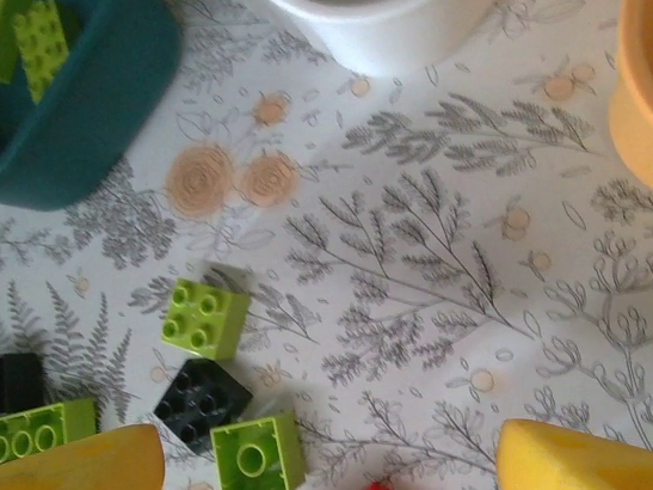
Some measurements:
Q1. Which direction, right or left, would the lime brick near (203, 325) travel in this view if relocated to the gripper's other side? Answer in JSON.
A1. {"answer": "right"}

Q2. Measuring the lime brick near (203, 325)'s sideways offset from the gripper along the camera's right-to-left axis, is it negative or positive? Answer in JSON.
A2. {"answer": "positive"}

